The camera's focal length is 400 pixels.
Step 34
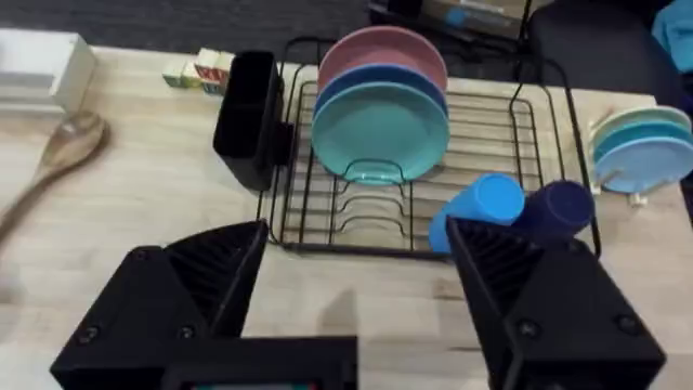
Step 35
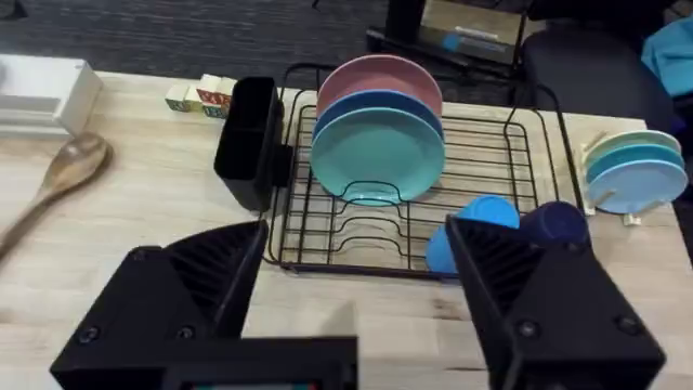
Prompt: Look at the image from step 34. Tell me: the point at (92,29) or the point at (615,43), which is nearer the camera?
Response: the point at (615,43)

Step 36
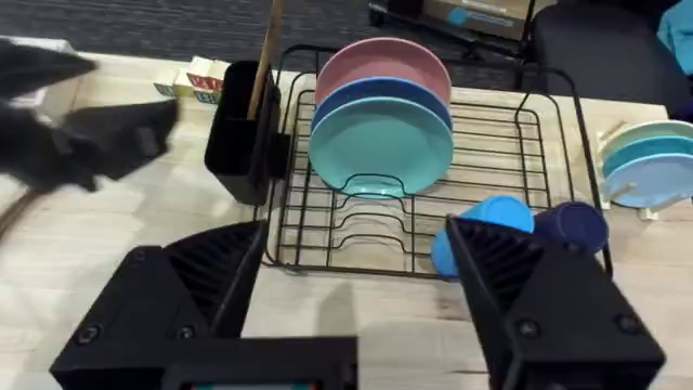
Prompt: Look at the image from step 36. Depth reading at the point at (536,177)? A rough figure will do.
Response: 576 millimeters

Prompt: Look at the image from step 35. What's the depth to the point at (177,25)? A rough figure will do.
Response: 1921 millimeters

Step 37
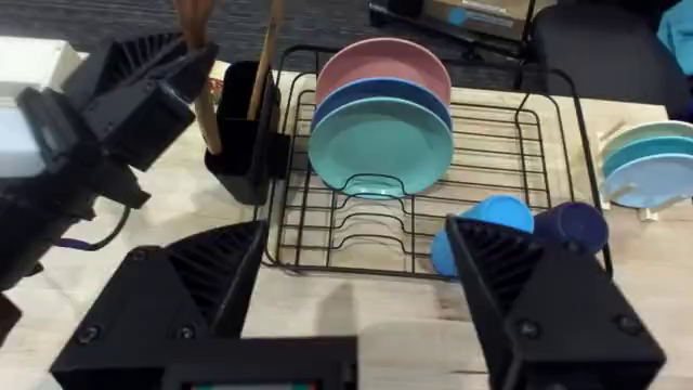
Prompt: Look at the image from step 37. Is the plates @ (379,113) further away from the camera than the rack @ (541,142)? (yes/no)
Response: no

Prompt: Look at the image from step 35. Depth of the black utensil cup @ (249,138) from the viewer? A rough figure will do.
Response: 512 millimeters

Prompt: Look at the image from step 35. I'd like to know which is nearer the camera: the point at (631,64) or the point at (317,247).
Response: the point at (317,247)

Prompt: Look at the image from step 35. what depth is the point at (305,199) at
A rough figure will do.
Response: 582 millimeters

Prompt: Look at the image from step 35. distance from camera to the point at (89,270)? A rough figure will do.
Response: 522 millimeters

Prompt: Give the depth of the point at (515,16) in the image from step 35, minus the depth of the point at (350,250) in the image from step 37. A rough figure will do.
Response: 1345 millimeters

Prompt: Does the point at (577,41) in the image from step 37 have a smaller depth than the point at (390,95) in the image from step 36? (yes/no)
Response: no

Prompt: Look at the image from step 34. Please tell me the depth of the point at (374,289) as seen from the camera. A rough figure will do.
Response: 516 millimeters

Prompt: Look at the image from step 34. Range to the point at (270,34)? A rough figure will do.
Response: 1808 millimeters

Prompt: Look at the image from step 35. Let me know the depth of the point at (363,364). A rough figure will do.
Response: 487 millimeters

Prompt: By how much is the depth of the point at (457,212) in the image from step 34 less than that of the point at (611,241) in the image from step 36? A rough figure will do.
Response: 107 millimeters

